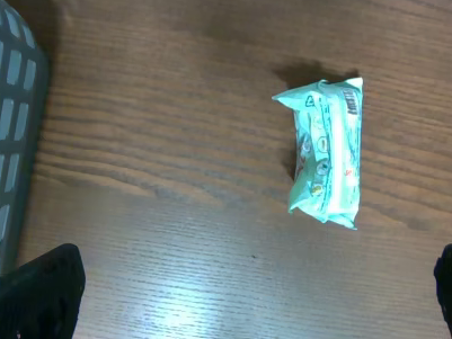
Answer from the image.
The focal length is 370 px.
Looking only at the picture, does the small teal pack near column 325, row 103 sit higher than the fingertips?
Yes.

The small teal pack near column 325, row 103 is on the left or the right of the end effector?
Right.

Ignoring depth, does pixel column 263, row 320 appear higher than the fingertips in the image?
No.

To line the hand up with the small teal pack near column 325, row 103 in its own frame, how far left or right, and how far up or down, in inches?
Right 2.1 inches, down 1.1 inches.

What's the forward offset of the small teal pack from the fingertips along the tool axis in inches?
7.6 inches.

